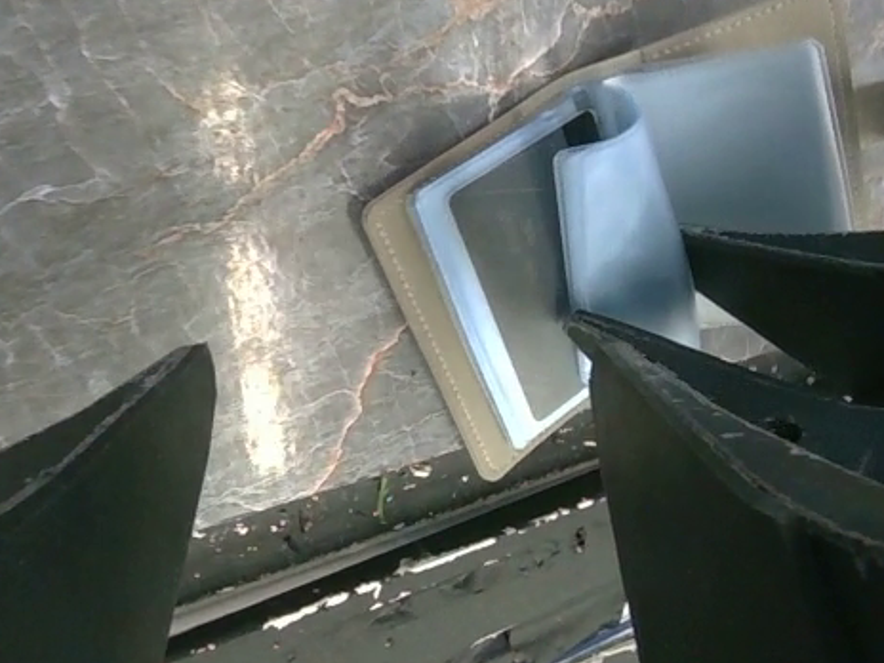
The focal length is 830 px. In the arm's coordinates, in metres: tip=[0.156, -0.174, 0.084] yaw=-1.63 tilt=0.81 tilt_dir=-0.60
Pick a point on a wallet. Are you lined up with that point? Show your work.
Wallet: at (703, 132)
Spot straight below the gripper: (261, 282)
Gap right in the image ≈ 0.130 m
Gap up in the image ≈ 0.036 m
Image right, in the arm's axes = (cos(yaw), sin(yaw)) = (cos(-1.63), sin(-1.63)) = (-0.059, -0.998)
Image up, in the arm's axes = (-sin(yaw), cos(yaw)) = (0.998, -0.059)
Move = gap right * image right + gap up * image up = 0.130 * (-0.059, -0.998) + 0.036 * (0.998, -0.059) = (0.028, -0.132) m
Goal = tip + move = (0.156, -0.174) + (0.028, -0.132) = (0.184, -0.306) m
Distance to move = sqrt(0.028^2 + (-0.132)^2) = 0.135 m
Lined up (within 0.02 m)? 0.135 >= 0.02, so no
